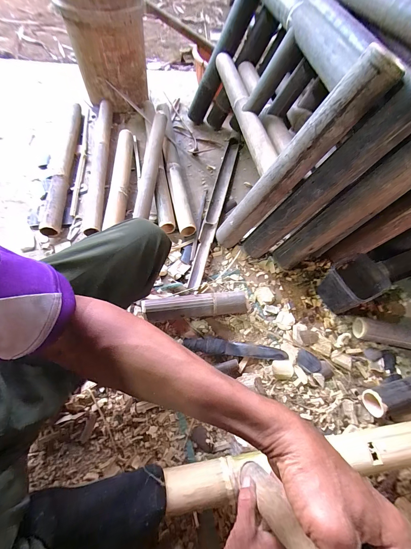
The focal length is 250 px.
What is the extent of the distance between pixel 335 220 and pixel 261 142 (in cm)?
26.4

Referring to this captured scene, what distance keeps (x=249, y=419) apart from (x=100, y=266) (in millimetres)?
315

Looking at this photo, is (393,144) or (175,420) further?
(175,420)

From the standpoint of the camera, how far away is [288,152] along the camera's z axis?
20.29 inches

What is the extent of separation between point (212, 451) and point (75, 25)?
1237 mm

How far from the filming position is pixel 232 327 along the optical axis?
2.107ft

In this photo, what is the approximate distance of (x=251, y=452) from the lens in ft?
1.52

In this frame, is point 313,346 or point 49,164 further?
point 49,164

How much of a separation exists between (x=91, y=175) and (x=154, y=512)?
903 mm

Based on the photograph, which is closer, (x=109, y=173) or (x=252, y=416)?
(x=252, y=416)

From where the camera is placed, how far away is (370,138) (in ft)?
1.47

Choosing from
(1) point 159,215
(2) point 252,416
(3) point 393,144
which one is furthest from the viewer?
(1) point 159,215

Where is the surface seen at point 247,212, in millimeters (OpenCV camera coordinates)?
(108, -158, 632)

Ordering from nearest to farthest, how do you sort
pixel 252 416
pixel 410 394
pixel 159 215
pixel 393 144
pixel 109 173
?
pixel 252 416 → pixel 393 144 → pixel 410 394 → pixel 159 215 → pixel 109 173

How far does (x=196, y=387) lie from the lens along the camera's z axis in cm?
23.3

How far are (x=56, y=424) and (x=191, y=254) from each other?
500mm

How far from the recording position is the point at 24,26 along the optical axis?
1.48 meters

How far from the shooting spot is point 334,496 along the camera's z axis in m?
0.18

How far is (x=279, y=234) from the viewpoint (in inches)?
25.34

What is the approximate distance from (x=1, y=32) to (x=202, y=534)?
256.0 centimetres

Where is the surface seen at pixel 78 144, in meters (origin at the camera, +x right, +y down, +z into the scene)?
(-0.474, -0.487, 0.925)

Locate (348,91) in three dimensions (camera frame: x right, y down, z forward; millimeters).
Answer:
(240, -306, 414)

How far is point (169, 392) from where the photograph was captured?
0.778ft
